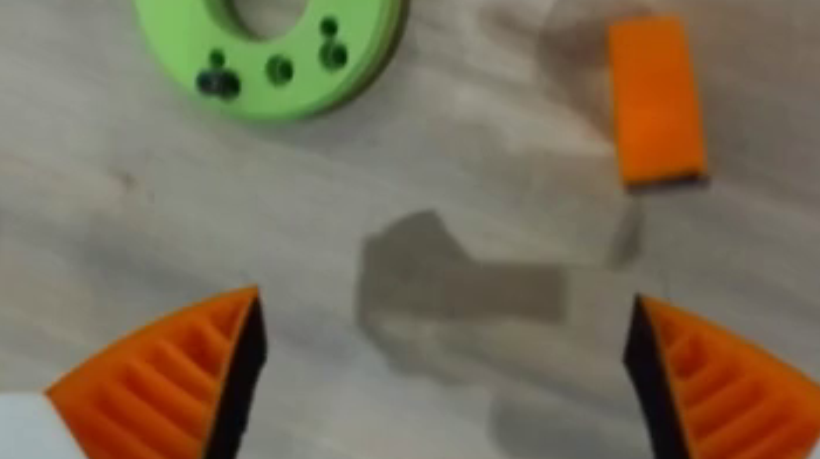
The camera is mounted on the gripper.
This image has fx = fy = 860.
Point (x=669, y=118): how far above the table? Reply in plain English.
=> It's 7.8 cm up.
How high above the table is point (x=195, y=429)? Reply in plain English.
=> It's 19.4 cm up.
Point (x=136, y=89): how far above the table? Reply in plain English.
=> It's 0.0 cm up.
